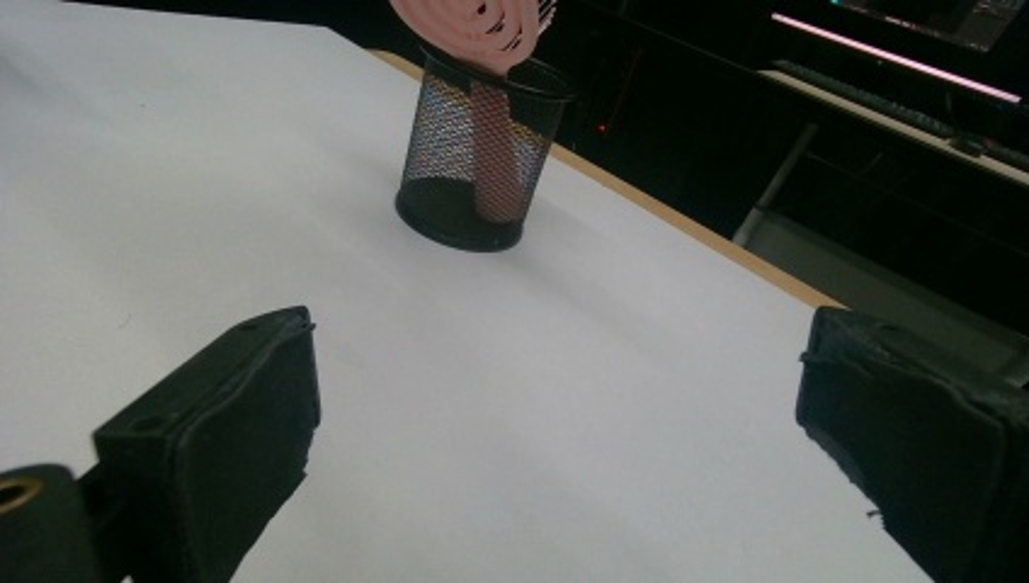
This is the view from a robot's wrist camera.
> For a 0.2 meters opening, is the cup narrow enough? Return JSON.
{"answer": true}
